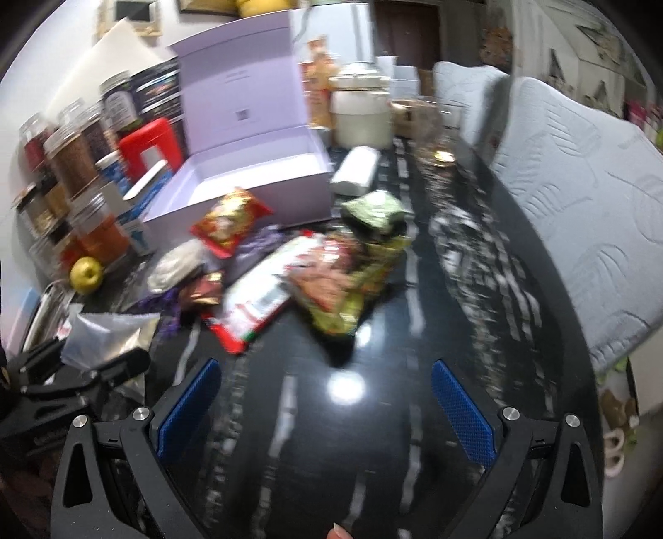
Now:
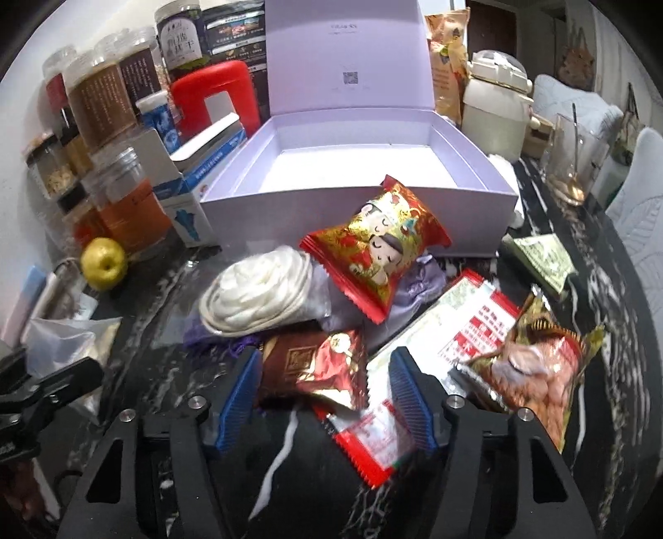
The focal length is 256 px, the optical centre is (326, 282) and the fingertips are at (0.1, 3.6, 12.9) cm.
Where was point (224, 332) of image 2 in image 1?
[161, 289]
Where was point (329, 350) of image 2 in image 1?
[206, 281]
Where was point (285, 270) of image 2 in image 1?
[189, 249]
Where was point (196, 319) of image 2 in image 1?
[146, 289]
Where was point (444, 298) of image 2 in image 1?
[281, 247]
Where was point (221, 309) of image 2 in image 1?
[157, 277]
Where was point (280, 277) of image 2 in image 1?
[187, 253]
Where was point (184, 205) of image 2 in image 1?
[135, 226]
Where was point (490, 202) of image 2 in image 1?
[310, 181]
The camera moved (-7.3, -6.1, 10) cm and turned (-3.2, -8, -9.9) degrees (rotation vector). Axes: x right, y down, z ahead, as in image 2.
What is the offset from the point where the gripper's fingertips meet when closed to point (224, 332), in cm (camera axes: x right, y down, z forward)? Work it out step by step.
Match in image 1: (161, 289)
Lens distortion: too large to triangulate
Depth by eye ~ 14.1 cm
Right of the camera ~ -6.0 cm
Down from the camera ~ 2.9 cm
From the fingertips = (right, down, depth) - fingertips = (-6.0, 2.9, 14.1) - (0.1, 3.6, 12.9) = (-6.1, -0.7, 1.2) cm
Between the fingers? no
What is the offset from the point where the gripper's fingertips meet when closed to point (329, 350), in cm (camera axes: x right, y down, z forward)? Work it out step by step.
Match in image 1: (206, 281)
Lens distortion: small
Without the rotation = (206, 281) rotated by (3.2, 8, 9.9) degrees = (250, 251)
Shift in y = 251 - 350 = -99 px
Pixels from centre = 251 - 282 = -31 px
Depth = (focal length * move down - pixels from centre * move ahead) / shift = (256 * (-6.1) - (-31) * 10) / (-99) = (-1561.6 - (-310)) / (-99) = -1251.6 / (-99) = 12.6 cm
Right of the camera = (x - centre x) * depth / focal length = (329 - 326) * 12.6 / 256 = 0.1 cm
Down from the camera = (y - centre y) * depth / focal length = (350 - 282) * 12.6 / 256 = 3.3 cm
From the fingertips = (right, down, depth) - fingertips = (0.1, 3.3, 12.6) - (0.1, 3.6, 12.9) = (0.0, -0.3, -0.3) cm
Between the fingers? yes
